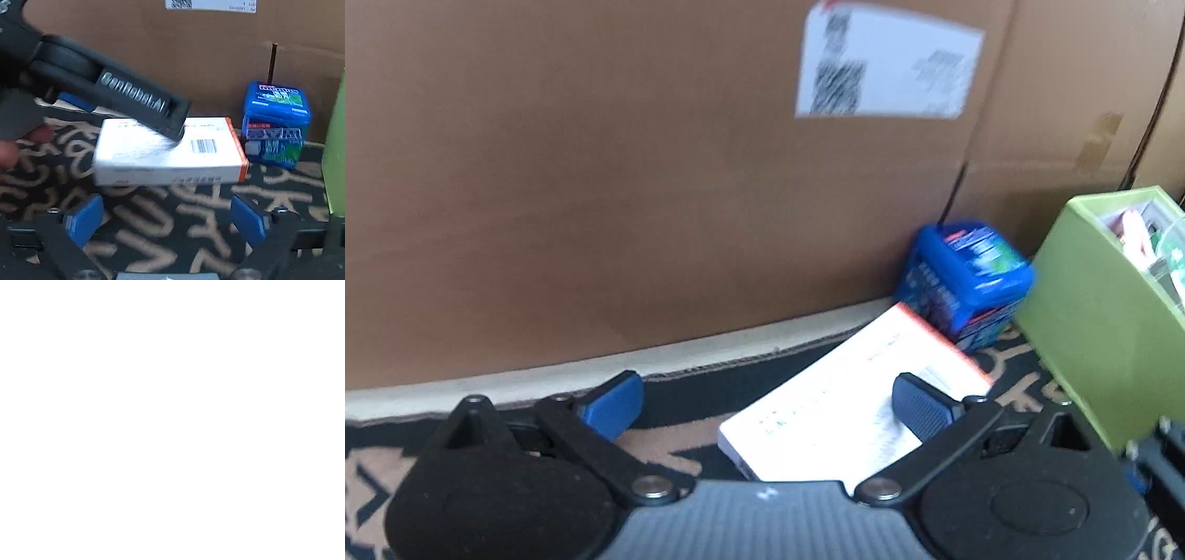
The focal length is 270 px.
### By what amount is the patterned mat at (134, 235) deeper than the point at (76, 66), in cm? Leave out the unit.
4.0

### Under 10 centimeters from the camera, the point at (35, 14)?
Nope.

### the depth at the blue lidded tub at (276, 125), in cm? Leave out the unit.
20.4

